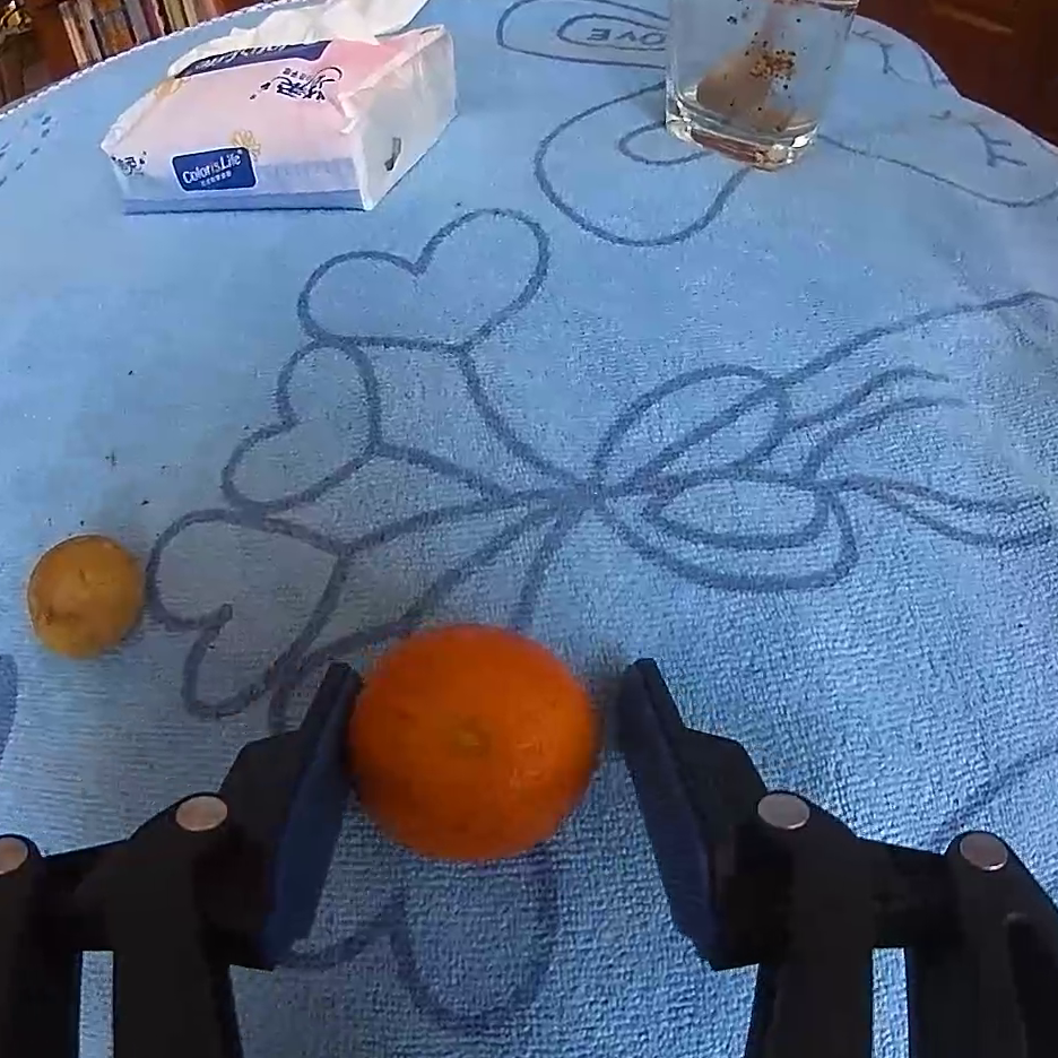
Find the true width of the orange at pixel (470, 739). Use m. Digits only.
0.039

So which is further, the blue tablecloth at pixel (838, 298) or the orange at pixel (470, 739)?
blue tablecloth

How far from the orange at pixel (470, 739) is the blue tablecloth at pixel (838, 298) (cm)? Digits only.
16.3

